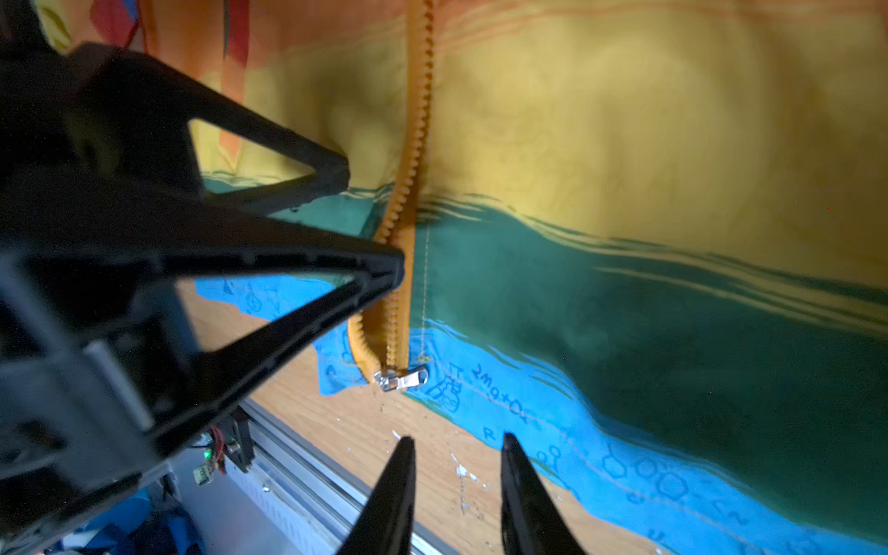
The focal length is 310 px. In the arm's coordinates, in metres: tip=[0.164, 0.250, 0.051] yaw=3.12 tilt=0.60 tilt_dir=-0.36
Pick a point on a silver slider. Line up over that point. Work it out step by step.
Silver slider: at (401, 379)
Spot straight below the gripper: (503, 381)
Gap right in the image ≈ -0.049 m
Gap up in the image ≈ -0.013 m
Image right, in the arm's axes = (cos(yaw), sin(yaw)) = (cos(3.12), sin(3.12)) = (-1.000, 0.022)
Image up, in the arm's axes = (-sin(yaw), cos(yaw)) = (-0.022, -1.000)
Move = gap right · image right + gap up · image up = -0.049 · (-1.000, 0.022) + (-0.013) · (-0.022, -1.000) = (0.049, 0.012) m
Goal = tip + move = (0.164, 0.250) + (0.049, 0.012) = (0.213, 0.262) m
Distance to move = √(0.049² + 0.012²) = 0.050 m
Lined up already (within 0.02 m)? 0.050 ≥ 0.02, so no
